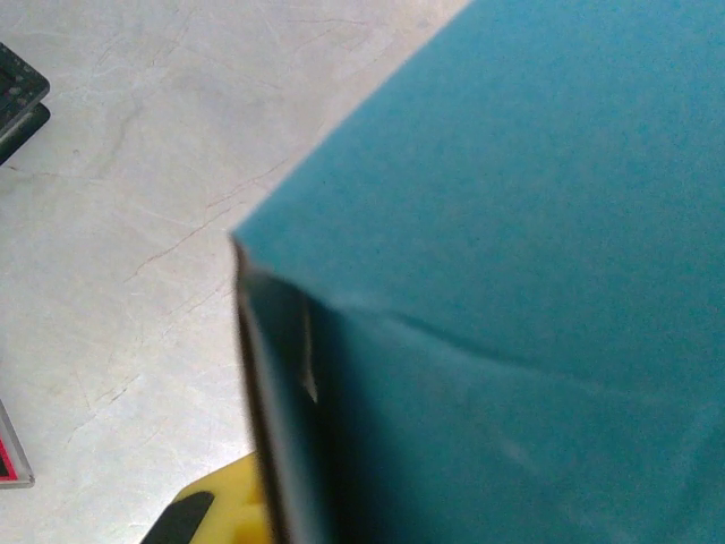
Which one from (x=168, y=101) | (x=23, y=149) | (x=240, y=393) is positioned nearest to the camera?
(x=23, y=149)

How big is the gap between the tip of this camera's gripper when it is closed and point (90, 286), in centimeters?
16.8

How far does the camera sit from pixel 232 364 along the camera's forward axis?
0.242 meters

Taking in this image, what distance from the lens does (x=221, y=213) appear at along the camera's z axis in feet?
0.776

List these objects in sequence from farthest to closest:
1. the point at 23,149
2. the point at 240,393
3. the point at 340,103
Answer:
the point at 340,103 → the point at 240,393 → the point at 23,149

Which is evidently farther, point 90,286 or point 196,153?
point 196,153

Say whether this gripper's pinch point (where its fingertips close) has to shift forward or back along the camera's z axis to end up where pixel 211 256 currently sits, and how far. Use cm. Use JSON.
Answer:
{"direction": "forward", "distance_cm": 14.1}

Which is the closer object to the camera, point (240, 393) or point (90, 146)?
point (90, 146)

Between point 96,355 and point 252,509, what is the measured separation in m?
0.178

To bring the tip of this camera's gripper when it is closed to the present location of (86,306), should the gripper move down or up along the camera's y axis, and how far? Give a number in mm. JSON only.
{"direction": "up", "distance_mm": 20}

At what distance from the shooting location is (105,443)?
208 mm

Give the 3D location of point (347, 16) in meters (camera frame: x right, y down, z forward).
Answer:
(-0.006, -0.162, 0.278)

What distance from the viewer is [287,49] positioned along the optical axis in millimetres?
255

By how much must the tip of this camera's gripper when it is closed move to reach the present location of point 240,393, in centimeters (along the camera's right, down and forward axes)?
(-6.4, 3.1, 15.2)

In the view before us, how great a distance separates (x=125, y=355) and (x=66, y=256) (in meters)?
0.052

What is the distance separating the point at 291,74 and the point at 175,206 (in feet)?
0.342

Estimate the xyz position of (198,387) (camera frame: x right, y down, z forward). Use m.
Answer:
(-0.082, 0.059, 0.232)

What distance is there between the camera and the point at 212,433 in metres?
0.236

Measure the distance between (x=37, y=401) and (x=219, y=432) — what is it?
3.35 inches

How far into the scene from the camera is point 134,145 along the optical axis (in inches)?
8.34

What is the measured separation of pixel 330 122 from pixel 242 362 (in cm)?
15.1

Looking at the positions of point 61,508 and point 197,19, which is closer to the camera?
point 61,508

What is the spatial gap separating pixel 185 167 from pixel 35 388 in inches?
4.78

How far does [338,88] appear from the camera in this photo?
0.904 feet

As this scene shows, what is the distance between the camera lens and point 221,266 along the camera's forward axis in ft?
0.778

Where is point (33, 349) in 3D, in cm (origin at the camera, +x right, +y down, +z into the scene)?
(-14.0, 3.3, 19.1)

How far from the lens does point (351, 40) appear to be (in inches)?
11.04
